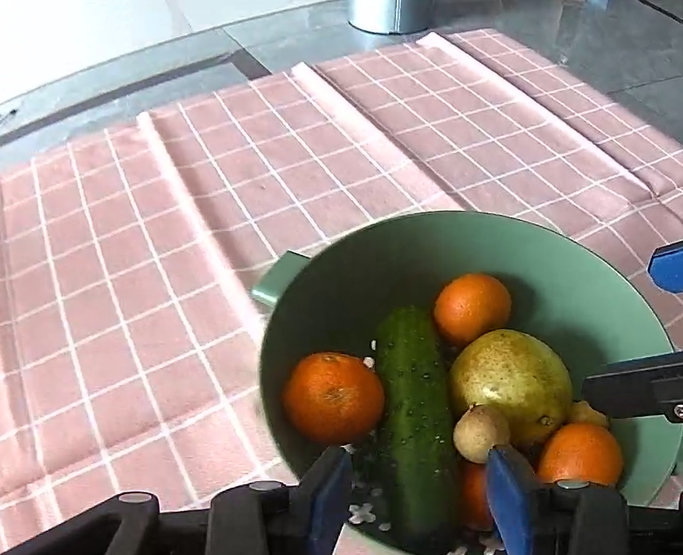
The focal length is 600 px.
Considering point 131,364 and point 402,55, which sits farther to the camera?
point 402,55

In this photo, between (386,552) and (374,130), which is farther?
(374,130)

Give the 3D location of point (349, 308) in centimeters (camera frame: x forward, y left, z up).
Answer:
(31.7, -0.4, -1.6)

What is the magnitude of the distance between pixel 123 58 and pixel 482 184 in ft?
4.696

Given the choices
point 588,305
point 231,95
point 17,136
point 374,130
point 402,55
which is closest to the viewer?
point 588,305

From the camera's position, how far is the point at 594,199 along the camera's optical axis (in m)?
0.456

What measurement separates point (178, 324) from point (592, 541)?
0.332m

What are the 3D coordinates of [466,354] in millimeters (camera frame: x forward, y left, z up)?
(295, -63, -39)

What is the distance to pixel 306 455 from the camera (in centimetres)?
24.7

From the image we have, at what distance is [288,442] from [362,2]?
5.164ft

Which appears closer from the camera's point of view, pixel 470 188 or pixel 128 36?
pixel 470 188

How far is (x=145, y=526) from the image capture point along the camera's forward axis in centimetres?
8.7

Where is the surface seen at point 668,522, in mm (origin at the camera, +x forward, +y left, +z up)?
(86, -56, -42)

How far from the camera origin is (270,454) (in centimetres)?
31.1

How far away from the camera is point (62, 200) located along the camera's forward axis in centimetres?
47.0

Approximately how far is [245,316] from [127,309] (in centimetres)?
8.5

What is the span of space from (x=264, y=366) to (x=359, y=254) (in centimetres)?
8.8

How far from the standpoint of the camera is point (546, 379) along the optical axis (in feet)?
0.884

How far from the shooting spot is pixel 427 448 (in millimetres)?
252

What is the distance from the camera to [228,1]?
1.628m

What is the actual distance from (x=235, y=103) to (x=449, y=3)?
4.985 feet

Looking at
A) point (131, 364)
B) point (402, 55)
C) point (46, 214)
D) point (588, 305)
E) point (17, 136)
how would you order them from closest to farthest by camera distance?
point (588, 305), point (131, 364), point (46, 214), point (402, 55), point (17, 136)

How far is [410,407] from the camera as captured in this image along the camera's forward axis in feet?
0.883
